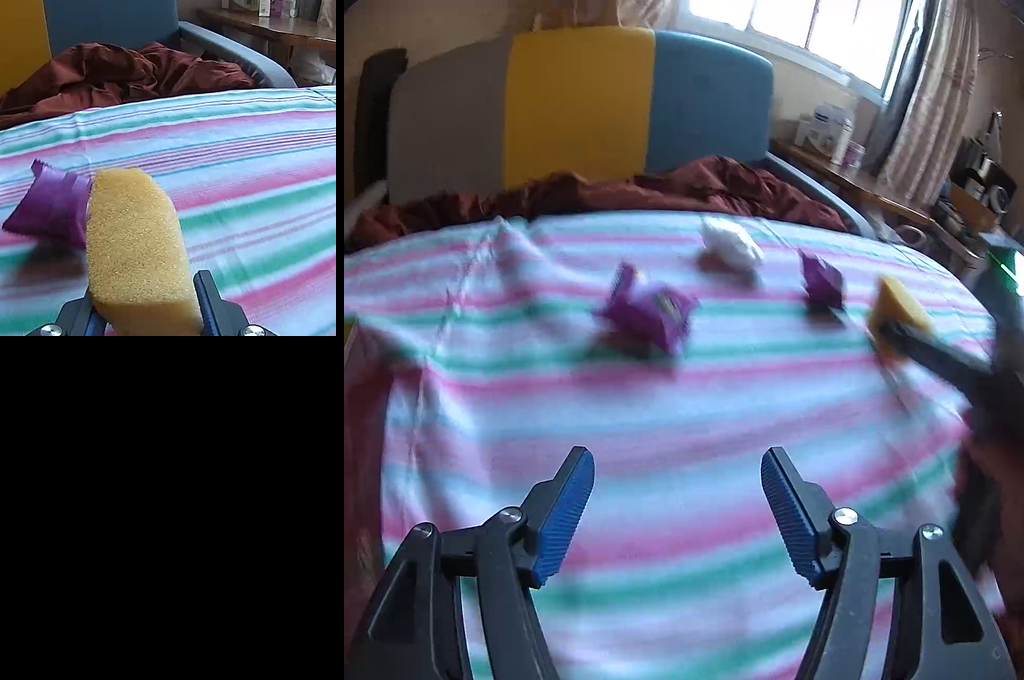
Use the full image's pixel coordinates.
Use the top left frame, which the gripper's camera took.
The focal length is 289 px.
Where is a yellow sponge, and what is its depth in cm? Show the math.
Position in the image: (136, 245)
Edges: (87, 272), (186, 252)
Size in pixels = √((186 − 87)² + (272 − 252)²) = 101 px
Physical size ≈ 3.4 cm
Distance = focal length × physical size / size in pixels = 289 × 3.4 / 101 = 9.7 cm
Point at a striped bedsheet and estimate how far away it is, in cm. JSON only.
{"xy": [315, 212], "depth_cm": 18.3}
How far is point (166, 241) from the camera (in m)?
0.10
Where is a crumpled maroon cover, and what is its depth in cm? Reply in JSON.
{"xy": [96, 77], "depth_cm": 44.4}
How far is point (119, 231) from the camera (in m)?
0.10
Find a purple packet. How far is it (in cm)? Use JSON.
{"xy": [54, 205], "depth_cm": 16.0}
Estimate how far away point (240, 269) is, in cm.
15.6
